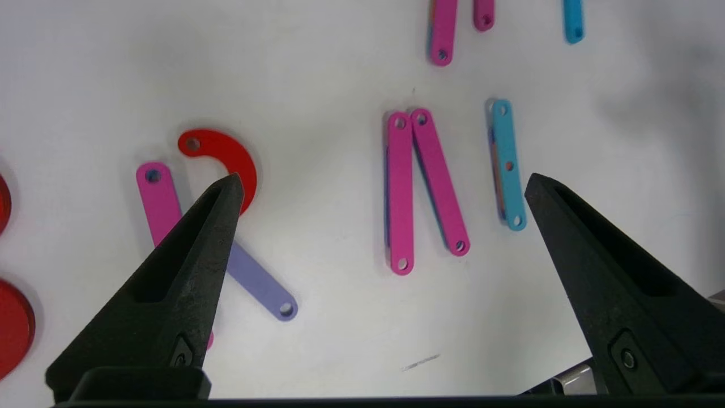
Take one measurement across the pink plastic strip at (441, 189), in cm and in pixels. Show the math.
Physical span ≈ 12.9 cm
Edge pixels: (417, 109), (461, 255)
Span in pixels = sqrt((461 - 417)^2 + (255 - 109)^2) = 152 px
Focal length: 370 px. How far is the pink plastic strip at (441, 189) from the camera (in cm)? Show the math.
Distance from the camera = focal length * physical span / span in pixels = 370 * 12.9 / 152 = 31.4 cm
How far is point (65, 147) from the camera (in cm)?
22.5
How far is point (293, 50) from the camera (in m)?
0.270
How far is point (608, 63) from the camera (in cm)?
37.7
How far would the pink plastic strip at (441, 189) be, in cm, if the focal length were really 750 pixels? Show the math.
Distance from the camera = focal length * physical span / span in pixels = 750 * 12.9 / 152 = 63.7 cm
